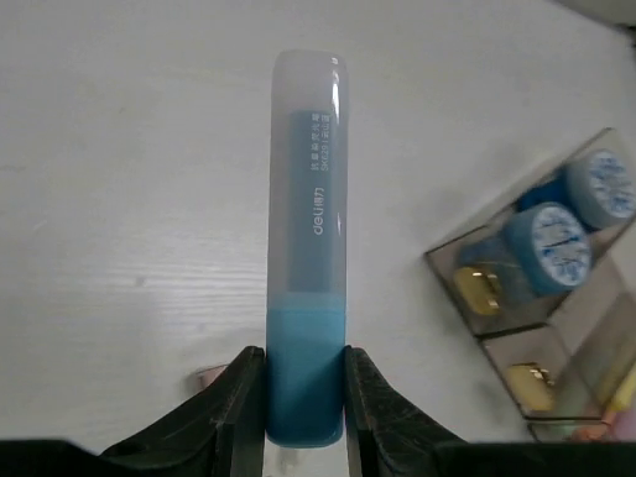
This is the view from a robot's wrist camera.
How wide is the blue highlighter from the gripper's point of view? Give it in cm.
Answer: 2.3
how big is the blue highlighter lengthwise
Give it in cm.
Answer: 11.9
